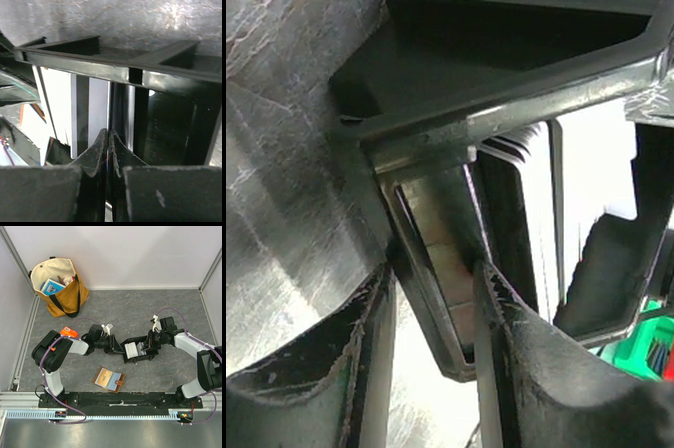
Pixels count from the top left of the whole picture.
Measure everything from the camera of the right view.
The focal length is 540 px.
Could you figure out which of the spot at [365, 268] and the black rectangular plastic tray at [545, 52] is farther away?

spot at [365, 268]

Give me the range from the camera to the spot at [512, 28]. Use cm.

12.6

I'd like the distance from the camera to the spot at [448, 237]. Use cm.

13.3

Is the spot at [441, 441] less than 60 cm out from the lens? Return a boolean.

true

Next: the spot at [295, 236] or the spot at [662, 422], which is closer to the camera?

spot at [662, 422]

